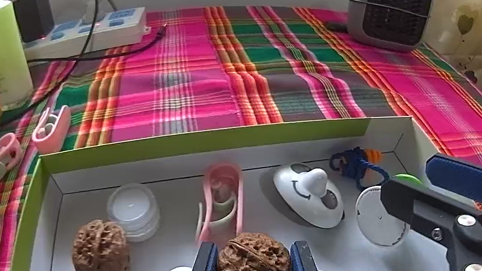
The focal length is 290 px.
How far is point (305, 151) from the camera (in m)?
0.180
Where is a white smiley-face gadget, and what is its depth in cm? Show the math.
Location: (307, 195)
Edge pixels: (289, 165), (334, 227)
Apparent size = √((334 − 289)² + (227 − 165)²) = 77 px
Physical size ≈ 4.1 cm
Depth = focal length × physical size / apparent size = 290 × 4.1 / 77 = 15.4 cm
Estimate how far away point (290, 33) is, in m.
0.344
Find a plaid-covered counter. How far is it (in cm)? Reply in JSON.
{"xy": [300, 67], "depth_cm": 27.8}
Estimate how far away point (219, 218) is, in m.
0.145
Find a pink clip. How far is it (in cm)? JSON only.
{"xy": [222, 200], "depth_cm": 15.0}
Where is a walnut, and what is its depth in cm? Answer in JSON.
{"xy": [100, 251], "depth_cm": 11.2}
